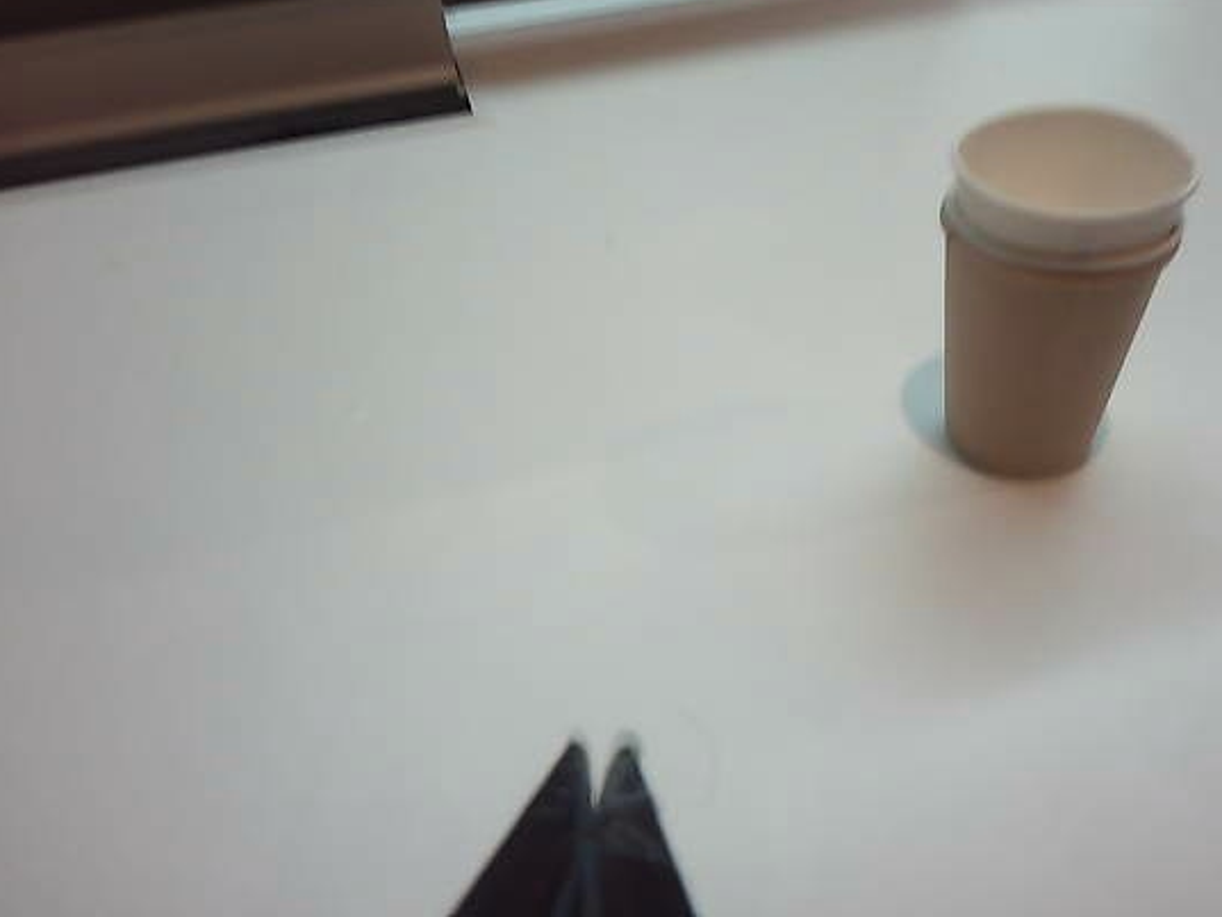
How far does the cup extend at its longest? Tell me briefly.

At full length, the cup measures close to 12.9 centimetres.

Give your best guess for how wide the cup is. Tell me briefly.

In reality, the cup is 6.4 centimetres wide.

